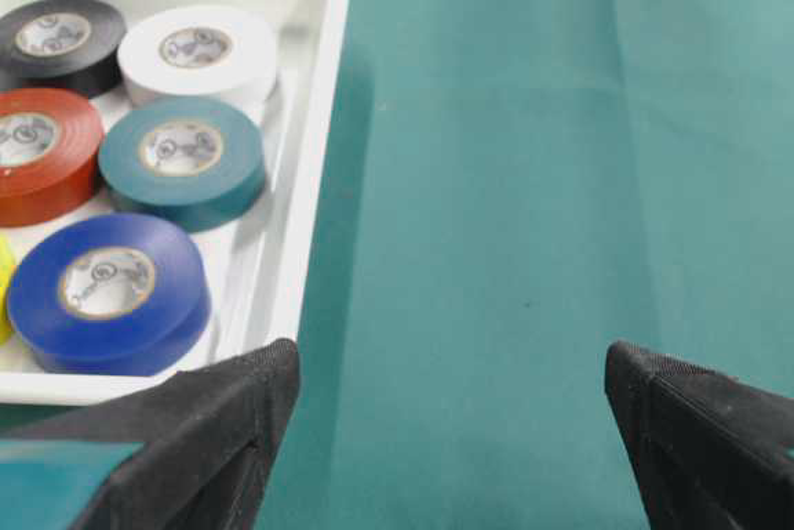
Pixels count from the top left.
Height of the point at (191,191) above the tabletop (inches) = 0.9
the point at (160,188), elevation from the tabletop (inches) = 0.9
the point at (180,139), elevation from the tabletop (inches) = 0.7
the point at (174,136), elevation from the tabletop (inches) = 0.7
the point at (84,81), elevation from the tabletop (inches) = 0.6
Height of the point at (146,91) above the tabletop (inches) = 0.8
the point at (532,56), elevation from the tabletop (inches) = 0.0
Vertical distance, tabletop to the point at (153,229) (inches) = 0.9
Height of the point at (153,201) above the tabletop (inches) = 0.9
